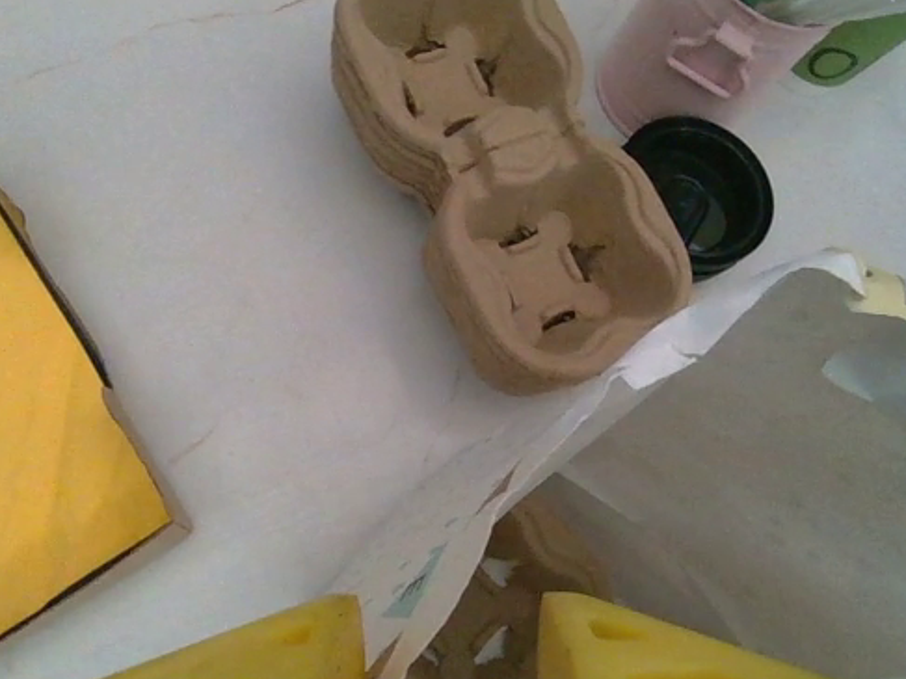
Can you tell which is nearer the fingertips, the black lid or the paper bag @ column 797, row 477?
The paper bag
